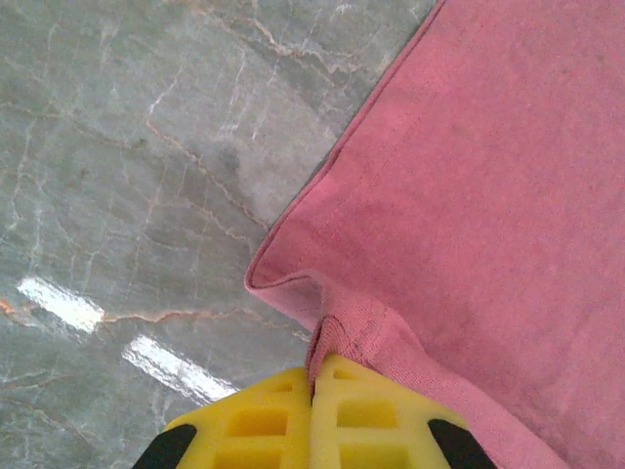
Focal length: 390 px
depth to pixel (x=38, y=213) = 14.0 centimeters
camera-to-pixel (x=136, y=314) distance = 15.5 centimeters
range to pixel (x=147, y=16) = 14.0 centimeters
pixel (x=139, y=58) distance to camera = 14.1 centimeters
3D distance between pixel (x=147, y=16) and pixel (x=136, y=314) = 11.4 centimeters
depth to pixel (x=149, y=349) = 15.8 centimeters
pixel (x=24, y=232) camera depth = 14.0 centimeters
depth at pixel (x=158, y=297) = 15.6 centimeters
